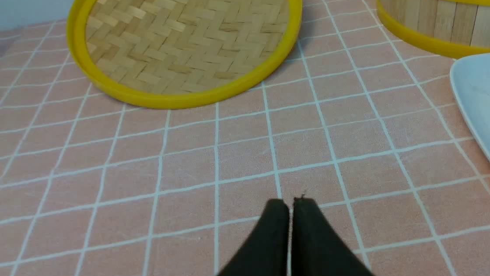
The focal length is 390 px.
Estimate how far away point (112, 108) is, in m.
0.39
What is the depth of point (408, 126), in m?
0.33
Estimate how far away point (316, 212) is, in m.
0.10
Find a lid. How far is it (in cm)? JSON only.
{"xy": [183, 37], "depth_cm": 43.2}
